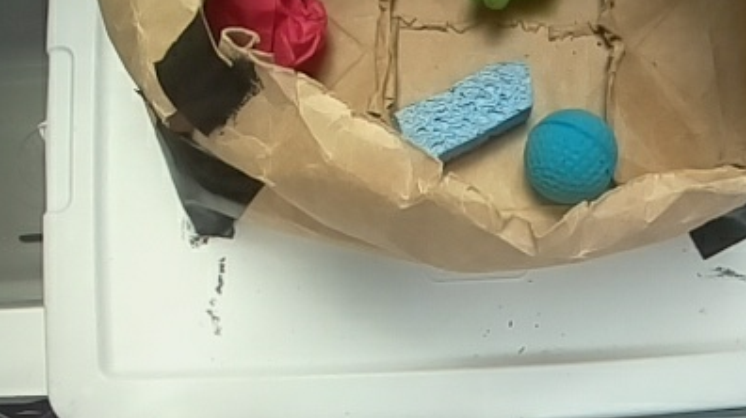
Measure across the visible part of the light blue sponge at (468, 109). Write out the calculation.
Physical span: about 2.9 cm
Edge pixels: (456, 83), (484, 141)
Span in the image = sqrt((484 - 456)^2 + (141 - 83)^2) = 64 px
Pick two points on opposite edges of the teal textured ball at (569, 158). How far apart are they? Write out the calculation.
Physical span: about 3.9 cm
Edge pixels: (524, 158), (616, 158)
Span in the image = 616 - 524 = 92 px
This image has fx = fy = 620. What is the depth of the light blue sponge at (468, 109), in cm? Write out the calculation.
Distance from the camera = focal length * physical span / span in the image = 620 * 2.9 / 64 = 28.1 cm
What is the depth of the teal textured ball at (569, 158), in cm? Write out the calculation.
Distance from the camera = focal length * physical span / span in the image = 620 * 3.9 / 92 = 26.3 cm
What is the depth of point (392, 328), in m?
0.289
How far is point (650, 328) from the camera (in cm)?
28.6
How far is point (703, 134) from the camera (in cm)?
29.2
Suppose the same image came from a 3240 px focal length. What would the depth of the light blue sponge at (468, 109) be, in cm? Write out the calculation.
Distance from the camera = focal length * physical span / span in the image = 3240 * 2.9 / 64 = 146.8 cm
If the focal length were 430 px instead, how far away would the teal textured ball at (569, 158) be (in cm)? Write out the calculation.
Distance from the camera = focal length * physical span / span in the image = 430 * 3.9 / 92 = 18.2 cm
